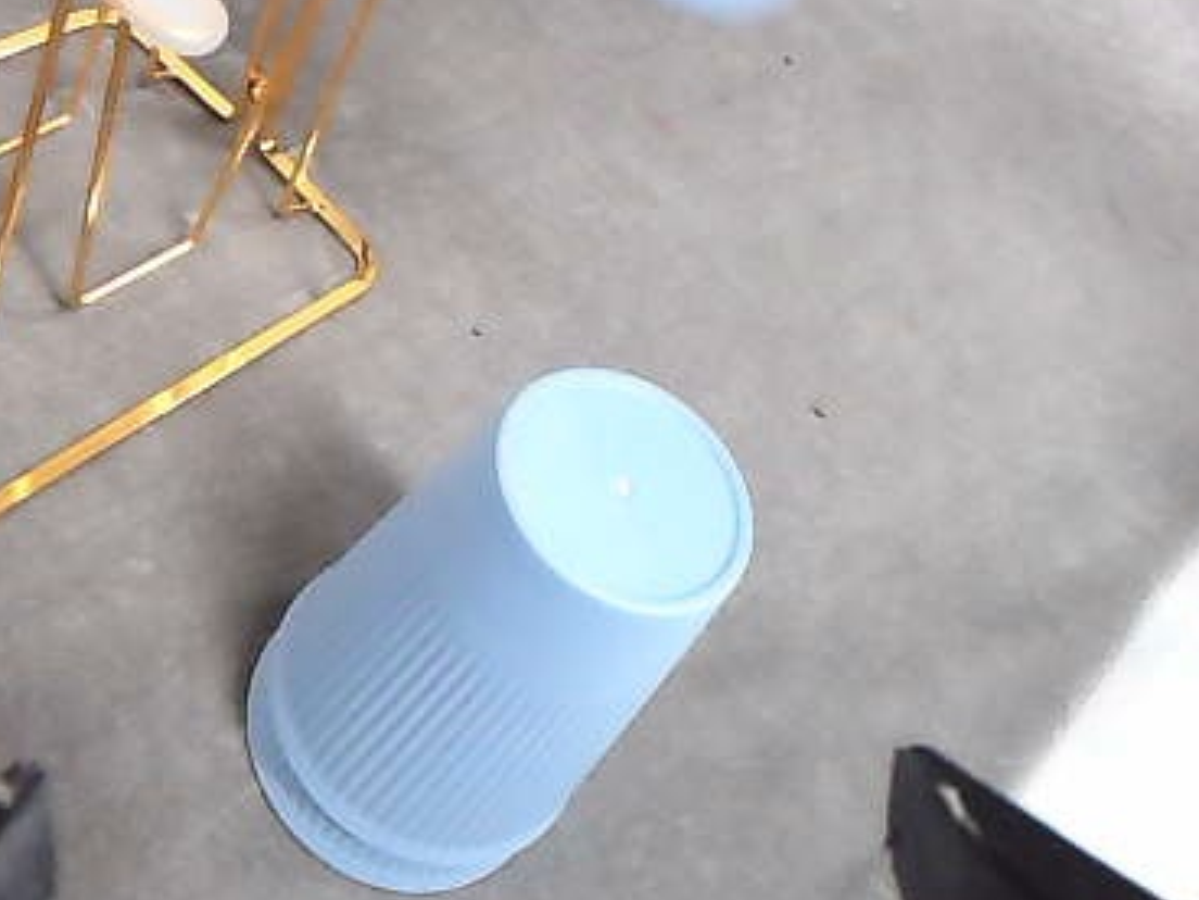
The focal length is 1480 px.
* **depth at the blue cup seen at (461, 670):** 0.301 m.
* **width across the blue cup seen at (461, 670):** 0.070 m.
